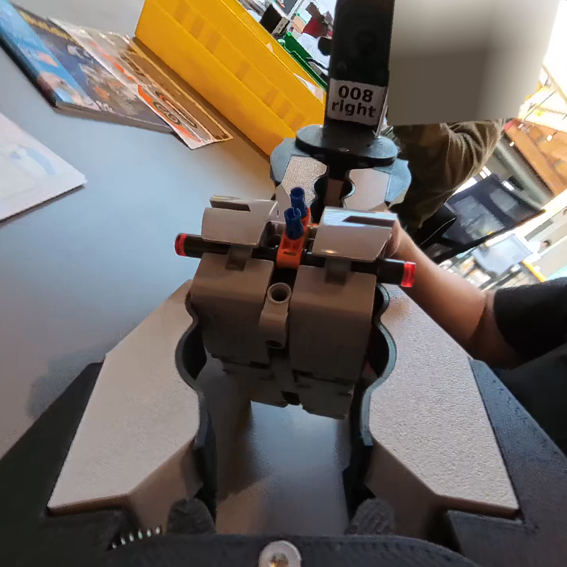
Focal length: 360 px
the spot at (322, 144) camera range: 0.25 meters
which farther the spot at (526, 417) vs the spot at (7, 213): the spot at (7, 213)
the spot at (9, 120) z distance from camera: 0.23 meters
